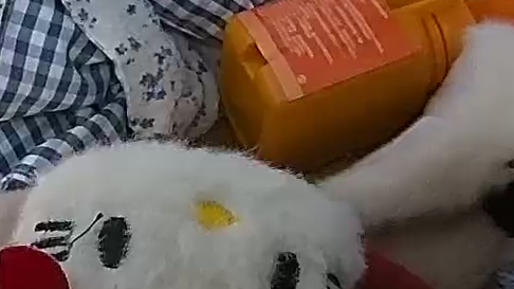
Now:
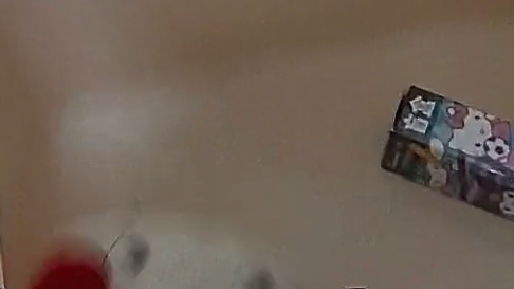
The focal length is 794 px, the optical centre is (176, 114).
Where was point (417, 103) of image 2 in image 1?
out of view
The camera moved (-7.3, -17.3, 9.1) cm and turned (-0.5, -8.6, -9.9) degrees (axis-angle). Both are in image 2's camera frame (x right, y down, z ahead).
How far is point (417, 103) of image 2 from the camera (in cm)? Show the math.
Match in image 1: out of view, so can't triangulate
Depth by eye ≈ 27.6 cm
